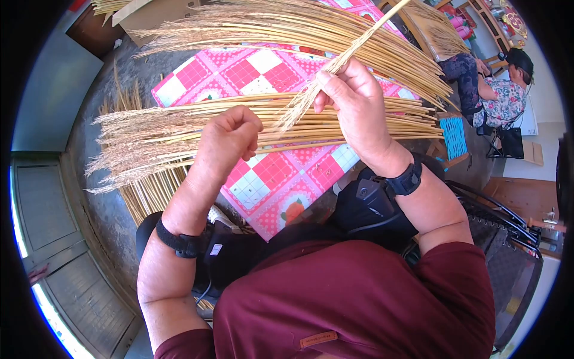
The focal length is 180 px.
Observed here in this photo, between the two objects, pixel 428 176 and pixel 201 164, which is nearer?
pixel 201 164

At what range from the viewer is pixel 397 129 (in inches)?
16.72

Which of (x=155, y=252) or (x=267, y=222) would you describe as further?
(x=267, y=222)

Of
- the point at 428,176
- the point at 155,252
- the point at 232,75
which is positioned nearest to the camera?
the point at 155,252

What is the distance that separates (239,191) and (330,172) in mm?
198

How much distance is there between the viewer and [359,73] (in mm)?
162

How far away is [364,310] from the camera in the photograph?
0.15 metres

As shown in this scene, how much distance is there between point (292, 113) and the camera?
0.684 feet

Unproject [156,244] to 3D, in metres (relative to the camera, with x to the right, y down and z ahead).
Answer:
(-0.176, 0.085, 0.183)

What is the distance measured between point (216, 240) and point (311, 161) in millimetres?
245

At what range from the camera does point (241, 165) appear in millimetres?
363

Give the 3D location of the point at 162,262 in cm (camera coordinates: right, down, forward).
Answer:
(-17.2, 11.1, 18.2)

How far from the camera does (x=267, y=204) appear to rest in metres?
0.38

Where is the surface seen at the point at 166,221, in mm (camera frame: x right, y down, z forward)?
(-156, 52, 187)

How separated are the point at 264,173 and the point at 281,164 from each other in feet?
0.13

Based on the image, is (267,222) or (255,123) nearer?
(255,123)

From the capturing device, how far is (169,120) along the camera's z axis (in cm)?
30.5

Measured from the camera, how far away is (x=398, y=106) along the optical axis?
0.42m

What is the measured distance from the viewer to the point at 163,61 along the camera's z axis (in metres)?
0.57

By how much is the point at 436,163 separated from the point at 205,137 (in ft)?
1.33

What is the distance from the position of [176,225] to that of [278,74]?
1.169ft

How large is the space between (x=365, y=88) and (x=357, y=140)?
5.8 cm

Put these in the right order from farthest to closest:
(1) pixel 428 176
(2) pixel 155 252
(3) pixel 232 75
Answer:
(3) pixel 232 75 → (1) pixel 428 176 → (2) pixel 155 252
